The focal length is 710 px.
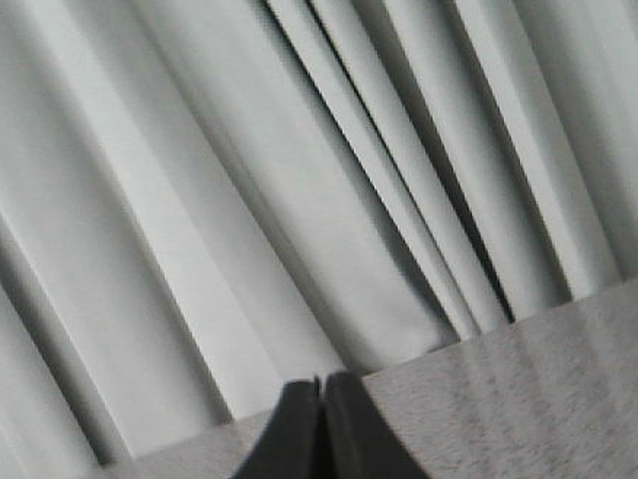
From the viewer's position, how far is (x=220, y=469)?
2.059ft

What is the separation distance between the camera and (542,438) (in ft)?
1.525

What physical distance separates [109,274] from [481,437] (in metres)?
0.409

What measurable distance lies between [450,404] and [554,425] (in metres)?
0.108

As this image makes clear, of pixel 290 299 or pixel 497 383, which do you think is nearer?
pixel 497 383

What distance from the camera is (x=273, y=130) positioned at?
2.324 ft

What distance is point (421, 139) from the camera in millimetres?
704

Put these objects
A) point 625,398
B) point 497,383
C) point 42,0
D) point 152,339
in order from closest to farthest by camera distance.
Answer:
point 625,398
point 497,383
point 42,0
point 152,339

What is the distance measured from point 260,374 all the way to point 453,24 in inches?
15.47

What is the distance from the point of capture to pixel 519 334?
0.643m

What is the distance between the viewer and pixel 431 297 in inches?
28.64

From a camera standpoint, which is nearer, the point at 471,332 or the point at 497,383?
the point at 497,383

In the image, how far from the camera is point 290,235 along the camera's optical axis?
73.8cm

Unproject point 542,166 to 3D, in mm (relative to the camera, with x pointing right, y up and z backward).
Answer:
(213, 69, -679)

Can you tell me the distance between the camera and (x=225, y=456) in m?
0.649

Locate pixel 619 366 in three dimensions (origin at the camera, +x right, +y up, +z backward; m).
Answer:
(0.217, -0.091, -0.516)

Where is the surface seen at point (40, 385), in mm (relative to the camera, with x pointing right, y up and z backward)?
(-290, -151, -750)

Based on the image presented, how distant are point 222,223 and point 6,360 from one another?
268 millimetres

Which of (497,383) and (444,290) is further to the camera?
(444,290)

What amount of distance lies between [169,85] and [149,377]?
0.297 metres

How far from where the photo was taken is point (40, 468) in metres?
0.764

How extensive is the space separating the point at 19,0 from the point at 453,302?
20.11 inches

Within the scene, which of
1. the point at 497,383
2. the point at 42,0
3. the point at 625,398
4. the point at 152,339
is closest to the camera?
the point at 625,398
